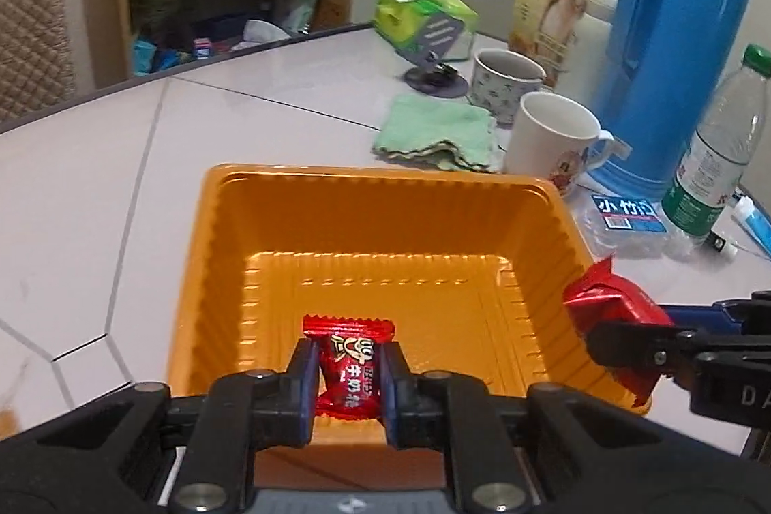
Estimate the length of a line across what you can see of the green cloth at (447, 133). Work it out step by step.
True size ~ 11.6 cm
Opposite edges: (384, 125), (493, 139)
Size in the image = sqrt((493 - 384)**2 + (139 - 125)**2) = 110 px
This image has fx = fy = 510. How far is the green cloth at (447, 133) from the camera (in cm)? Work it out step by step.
Distance from the camera = focal length * true size / size in the image = 510 * 11.6 / 110 = 53.8 cm
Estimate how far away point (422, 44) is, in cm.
61.0
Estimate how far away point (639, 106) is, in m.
0.454
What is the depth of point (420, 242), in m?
0.404
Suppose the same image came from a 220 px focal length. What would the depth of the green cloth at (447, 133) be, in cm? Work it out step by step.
Distance from the camera = focal length * true size / size in the image = 220 * 11.6 / 110 = 23.2 cm
